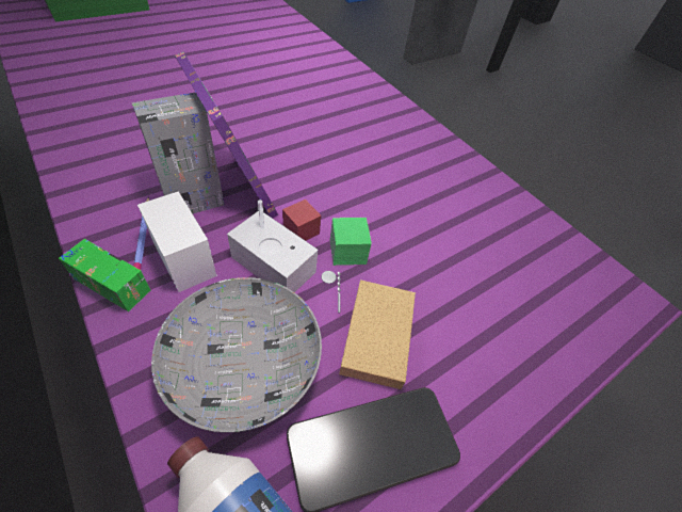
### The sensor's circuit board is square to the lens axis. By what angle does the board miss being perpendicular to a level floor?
around 51°

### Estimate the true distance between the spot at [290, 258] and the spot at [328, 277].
around 0.065m

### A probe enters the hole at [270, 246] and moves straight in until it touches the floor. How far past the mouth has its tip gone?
around 0.004m

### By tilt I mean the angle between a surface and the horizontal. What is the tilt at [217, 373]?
around 0°

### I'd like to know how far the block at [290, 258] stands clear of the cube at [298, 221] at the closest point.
around 0.018m

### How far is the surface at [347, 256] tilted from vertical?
around 0°

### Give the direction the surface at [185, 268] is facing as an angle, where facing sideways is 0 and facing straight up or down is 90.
around 0°

